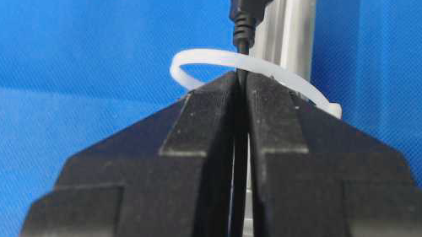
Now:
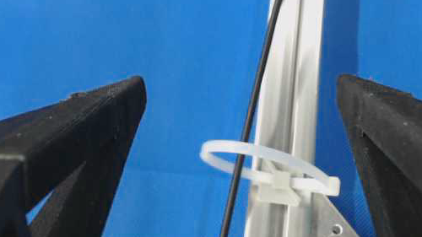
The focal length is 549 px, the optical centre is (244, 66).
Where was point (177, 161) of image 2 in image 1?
[145, 86]
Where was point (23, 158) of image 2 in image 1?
on the gripper
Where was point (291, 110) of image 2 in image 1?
[282, 26]
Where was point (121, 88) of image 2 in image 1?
on the gripper
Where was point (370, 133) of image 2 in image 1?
on the gripper
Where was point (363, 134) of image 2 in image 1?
on the gripper
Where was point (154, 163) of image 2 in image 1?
[117, 87]
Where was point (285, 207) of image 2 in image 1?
hidden
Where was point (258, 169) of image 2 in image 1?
hidden
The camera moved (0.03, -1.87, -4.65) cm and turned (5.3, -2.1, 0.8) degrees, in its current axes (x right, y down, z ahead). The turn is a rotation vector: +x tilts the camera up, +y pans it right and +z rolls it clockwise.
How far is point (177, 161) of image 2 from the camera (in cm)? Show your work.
Match in image 1: (145, 86)
Lens distortion: small
Without the rotation = (145, 86) rotated by (-5.3, 2.1, -0.8) degrees = (166, 138)
Parallax in y = 138 - 161 = -23 px
Pixels from centre = 138 - 66 = 72 px
Depth = (focal length × move down - pixels from centre × move ahead) / parallax = (549 × (-1.87) - 72 × (-4.65)) / (-23) = (-1026.63 - (-334.8)) / (-23) = -691.83 / (-23) = 30.1 cm
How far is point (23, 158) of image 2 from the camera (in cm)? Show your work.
Match in image 1: it moves with the camera, so can't triangulate
Depth by eye ≈ 9.1 cm
